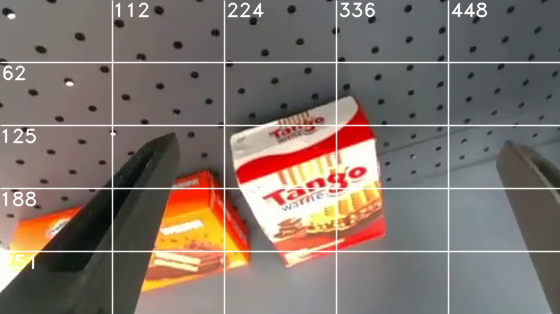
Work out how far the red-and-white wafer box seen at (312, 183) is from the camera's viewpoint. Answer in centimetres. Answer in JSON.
{"result_cm": 30.0}

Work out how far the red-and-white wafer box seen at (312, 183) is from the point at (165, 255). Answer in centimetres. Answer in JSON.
{"result_cm": 15.1}

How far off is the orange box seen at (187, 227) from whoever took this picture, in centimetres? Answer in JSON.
{"result_cm": 33.5}

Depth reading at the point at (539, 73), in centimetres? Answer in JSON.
{"result_cm": 33.1}

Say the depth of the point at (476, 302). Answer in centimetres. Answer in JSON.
{"result_cm": 31.9}

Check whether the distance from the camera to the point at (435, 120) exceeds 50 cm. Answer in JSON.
{"result": false}

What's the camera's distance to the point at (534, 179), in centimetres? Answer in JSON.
{"result_cm": 10.0}

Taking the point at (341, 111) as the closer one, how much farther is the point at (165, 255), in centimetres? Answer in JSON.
{"result_cm": 5.8}

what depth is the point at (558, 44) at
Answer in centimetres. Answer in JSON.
{"result_cm": 31.4}

